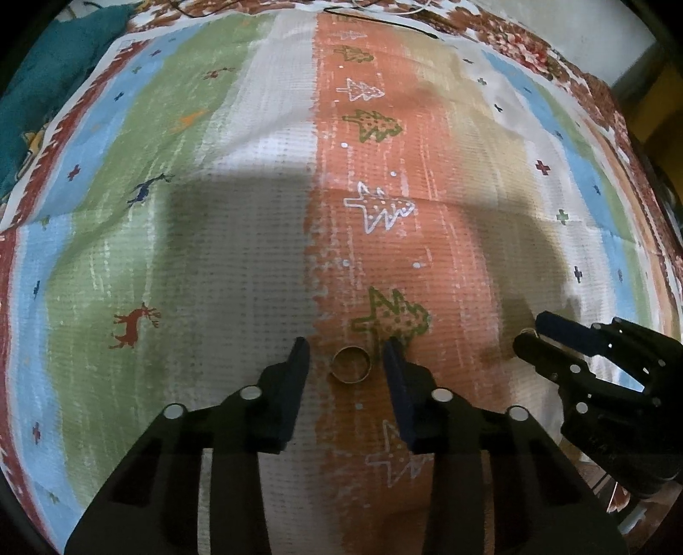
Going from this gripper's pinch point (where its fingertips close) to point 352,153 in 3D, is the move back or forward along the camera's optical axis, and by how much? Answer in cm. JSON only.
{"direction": "forward", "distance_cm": 2.3}

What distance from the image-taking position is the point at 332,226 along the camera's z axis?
140 millimetres

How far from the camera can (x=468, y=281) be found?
0.480ft

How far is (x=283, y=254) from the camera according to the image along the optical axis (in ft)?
0.43

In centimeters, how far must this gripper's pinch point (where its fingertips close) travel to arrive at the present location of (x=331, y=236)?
6.0

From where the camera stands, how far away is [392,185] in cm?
15.7

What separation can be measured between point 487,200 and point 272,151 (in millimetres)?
154

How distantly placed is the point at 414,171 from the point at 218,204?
0.415 ft

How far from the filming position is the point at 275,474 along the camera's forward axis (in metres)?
0.10

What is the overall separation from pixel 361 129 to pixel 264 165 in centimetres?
7.0

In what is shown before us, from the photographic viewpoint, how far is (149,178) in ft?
0.40

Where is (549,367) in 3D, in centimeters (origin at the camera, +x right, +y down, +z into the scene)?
(11.6, 4.9, 11.0)

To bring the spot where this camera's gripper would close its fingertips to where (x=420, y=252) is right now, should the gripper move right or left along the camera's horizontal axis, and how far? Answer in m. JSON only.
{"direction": "right", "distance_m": 0.043}

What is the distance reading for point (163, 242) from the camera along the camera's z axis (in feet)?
0.39

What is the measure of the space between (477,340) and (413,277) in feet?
0.18

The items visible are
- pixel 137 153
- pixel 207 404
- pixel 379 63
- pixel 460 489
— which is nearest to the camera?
pixel 460 489

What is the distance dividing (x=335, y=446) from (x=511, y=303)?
0.14 metres

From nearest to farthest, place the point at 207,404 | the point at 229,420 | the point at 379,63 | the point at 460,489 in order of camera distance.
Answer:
1. the point at 460,489
2. the point at 229,420
3. the point at 207,404
4. the point at 379,63

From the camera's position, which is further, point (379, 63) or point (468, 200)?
point (379, 63)

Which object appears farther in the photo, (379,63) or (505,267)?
(379,63)

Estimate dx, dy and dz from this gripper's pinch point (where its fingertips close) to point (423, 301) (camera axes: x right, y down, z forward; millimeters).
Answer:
(42, -24, 7)

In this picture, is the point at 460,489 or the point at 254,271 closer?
the point at 460,489

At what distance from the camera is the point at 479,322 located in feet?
0.46

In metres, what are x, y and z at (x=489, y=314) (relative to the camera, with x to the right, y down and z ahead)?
(0.088, 0.020, 0.143)

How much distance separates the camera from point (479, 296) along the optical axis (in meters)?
0.14

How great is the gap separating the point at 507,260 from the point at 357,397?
134 mm

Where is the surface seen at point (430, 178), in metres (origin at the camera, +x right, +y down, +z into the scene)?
(0.058, -0.072, 0.165)
